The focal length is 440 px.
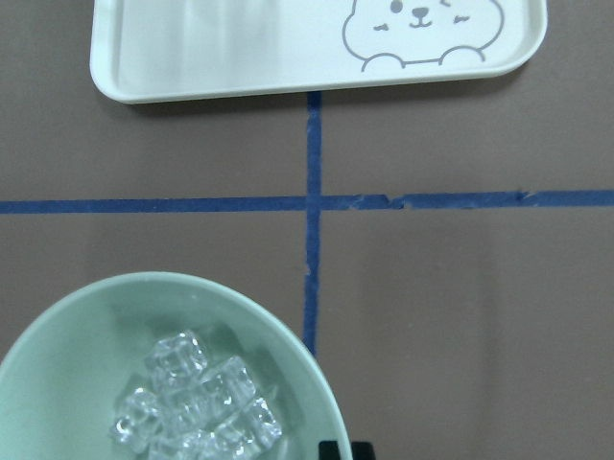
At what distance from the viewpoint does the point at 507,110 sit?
283mm

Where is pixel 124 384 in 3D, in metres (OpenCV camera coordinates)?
(-0.081, 0.069, 0.195)

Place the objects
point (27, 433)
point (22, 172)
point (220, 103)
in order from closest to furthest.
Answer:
1. point (27, 433)
2. point (220, 103)
3. point (22, 172)

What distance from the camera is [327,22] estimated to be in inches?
12.24

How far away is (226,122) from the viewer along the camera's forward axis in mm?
316

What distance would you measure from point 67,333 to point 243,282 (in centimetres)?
12.9

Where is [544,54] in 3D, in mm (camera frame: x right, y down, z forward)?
(151, -112, 283)

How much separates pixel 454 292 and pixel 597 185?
4.22 inches

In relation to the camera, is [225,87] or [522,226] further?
[225,87]

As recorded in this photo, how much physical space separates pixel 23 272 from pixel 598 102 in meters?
0.412

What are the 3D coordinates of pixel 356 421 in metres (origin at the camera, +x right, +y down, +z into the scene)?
(0.030, 0.120, 0.275)

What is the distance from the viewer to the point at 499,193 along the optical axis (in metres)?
0.277

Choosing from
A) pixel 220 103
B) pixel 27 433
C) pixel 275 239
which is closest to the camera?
pixel 27 433

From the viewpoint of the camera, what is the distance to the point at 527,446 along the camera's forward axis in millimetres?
257

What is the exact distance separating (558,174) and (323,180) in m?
0.146

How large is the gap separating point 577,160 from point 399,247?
0.393ft

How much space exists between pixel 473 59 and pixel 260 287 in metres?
0.204

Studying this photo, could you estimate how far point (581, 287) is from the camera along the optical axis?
0.262 metres

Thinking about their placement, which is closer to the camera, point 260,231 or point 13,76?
point 260,231

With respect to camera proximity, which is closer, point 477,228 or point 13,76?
point 477,228

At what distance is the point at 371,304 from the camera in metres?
0.282

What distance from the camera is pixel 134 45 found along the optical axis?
13.21 inches

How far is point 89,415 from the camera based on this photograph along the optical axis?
0.191 m
